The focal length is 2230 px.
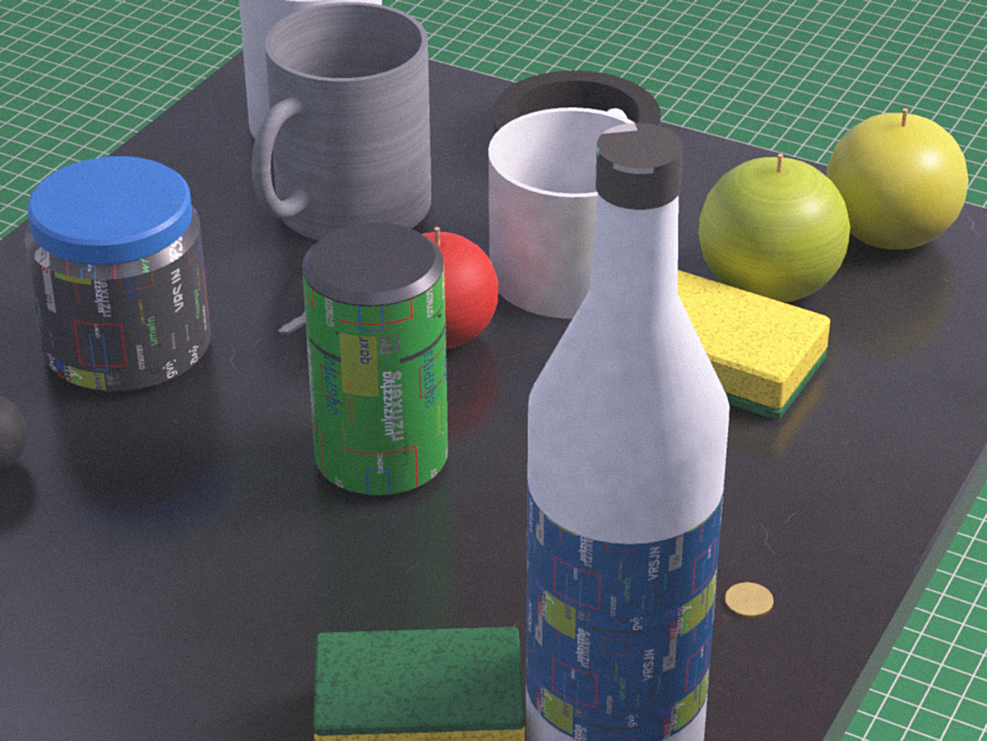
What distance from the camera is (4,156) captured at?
9.507 ft

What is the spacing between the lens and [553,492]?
0.838 metres

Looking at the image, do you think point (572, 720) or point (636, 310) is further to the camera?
point (572, 720)

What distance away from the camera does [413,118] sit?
1237mm

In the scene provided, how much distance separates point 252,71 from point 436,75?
0.465 ft

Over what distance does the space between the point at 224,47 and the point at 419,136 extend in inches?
76.10

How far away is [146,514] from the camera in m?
1.079

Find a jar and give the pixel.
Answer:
(118, 274)

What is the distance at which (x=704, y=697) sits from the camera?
0.920 metres

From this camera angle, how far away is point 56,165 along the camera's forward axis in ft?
9.448

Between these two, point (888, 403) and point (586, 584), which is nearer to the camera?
point (586, 584)

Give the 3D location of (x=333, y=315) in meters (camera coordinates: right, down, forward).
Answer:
(-0.073, -0.025, 1.024)

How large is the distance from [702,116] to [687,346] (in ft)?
7.193

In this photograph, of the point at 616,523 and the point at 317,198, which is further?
the point at 317,198

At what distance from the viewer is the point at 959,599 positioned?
2226 mm

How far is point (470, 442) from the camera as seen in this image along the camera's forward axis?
1122mm

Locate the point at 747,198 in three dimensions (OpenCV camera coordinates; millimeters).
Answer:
(134, -90, 1175)

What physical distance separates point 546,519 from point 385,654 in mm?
139

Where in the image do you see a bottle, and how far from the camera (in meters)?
(625, 478), 0.817 meters
